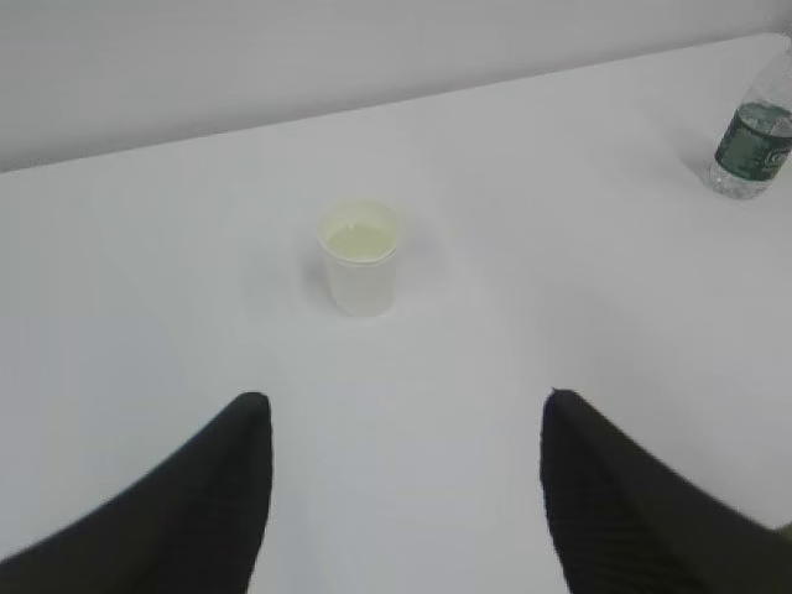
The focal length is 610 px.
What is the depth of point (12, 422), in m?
0.45
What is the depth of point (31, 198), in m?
0.61
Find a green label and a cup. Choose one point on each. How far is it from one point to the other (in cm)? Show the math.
Green label: pixel (751, 155), depth: about 57.5 cm
Cup: pixel (359, 232), depth: about 50.6 cm
Offset in the image plane: about 37.1 cm
Depth offset = 57.5 - 50.6 = 6.9 cm
Total distance = sqrt(offset in the image plane^2 + depth offset^2) = sqrt(37.1^2 + 6.9^2) = 37.7 cm
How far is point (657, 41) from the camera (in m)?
0.81
